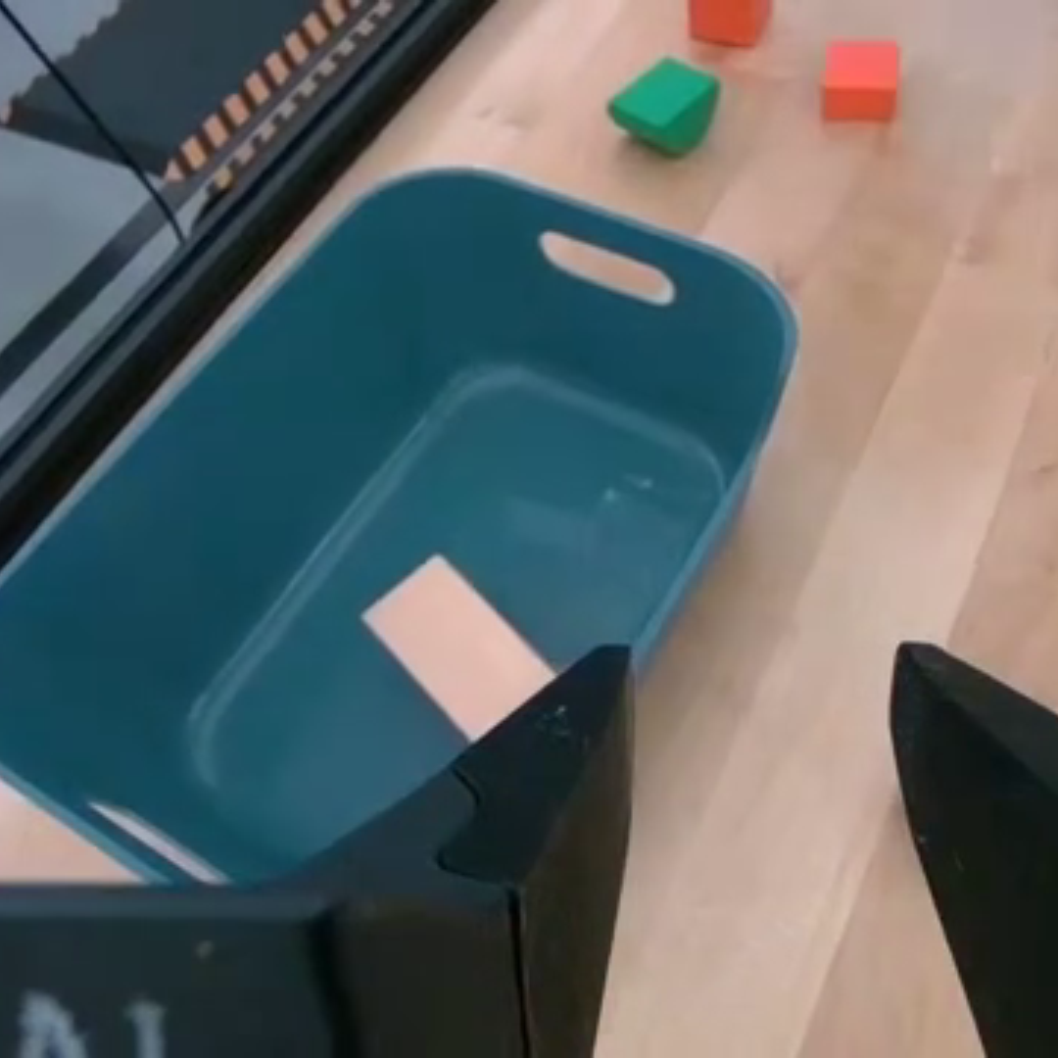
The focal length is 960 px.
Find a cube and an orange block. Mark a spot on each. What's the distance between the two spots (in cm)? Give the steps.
Cube: pixel (665, 104), depth ~ 38.9 cm
Orange block: pixel (859, 60), depth ~ 40.1 cm
Offset in the image plane ~ 8.6 cm
Depth offset = 40.1 - 38.9 = 1.2 cm
Straight-line distance = sqrt(offset in the image plane**2 + depth offset**2) = sqrt(8.6**2 + 1.2**2) = 8.7 cm
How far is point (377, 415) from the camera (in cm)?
32.0
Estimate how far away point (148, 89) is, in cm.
192.5
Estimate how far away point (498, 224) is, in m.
0.297
